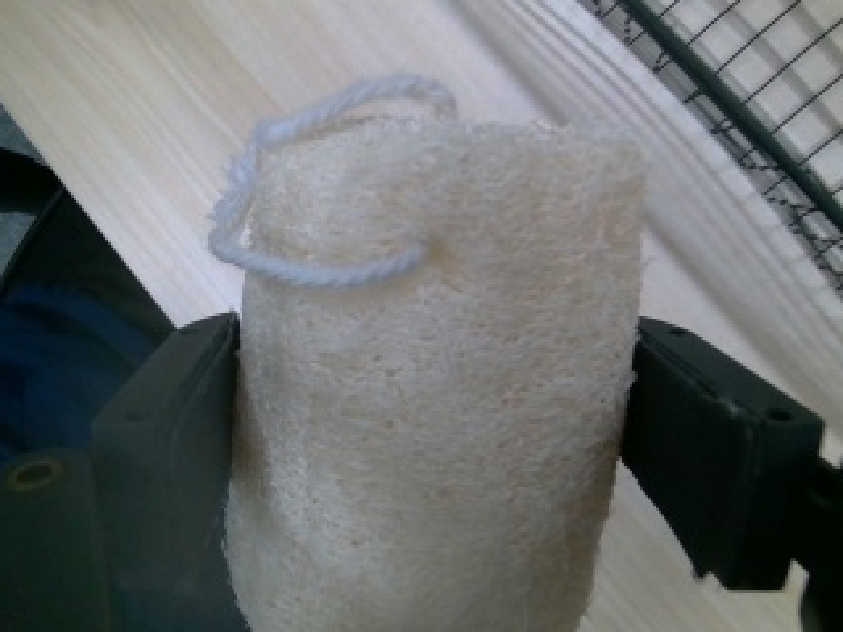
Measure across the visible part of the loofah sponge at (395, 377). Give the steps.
Real size ≈ 5.5 cm
Edge pixels: (242, 367), (626, 394)
Apparent size = √((626 − 242)² + (394 − 367)²) = 385 px
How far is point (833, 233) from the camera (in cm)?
18.2
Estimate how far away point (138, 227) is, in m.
0.271
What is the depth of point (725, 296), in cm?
19.5
